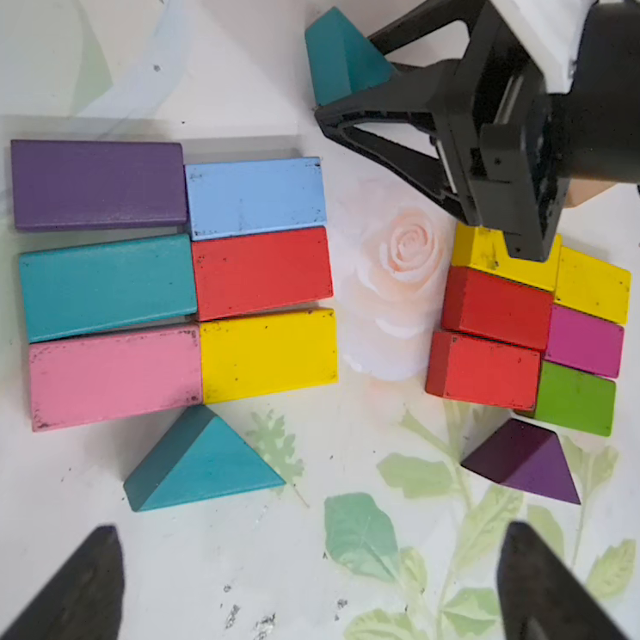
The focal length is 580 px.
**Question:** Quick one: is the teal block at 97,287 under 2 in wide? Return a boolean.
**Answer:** true

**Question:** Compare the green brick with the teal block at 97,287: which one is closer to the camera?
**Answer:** the teal block

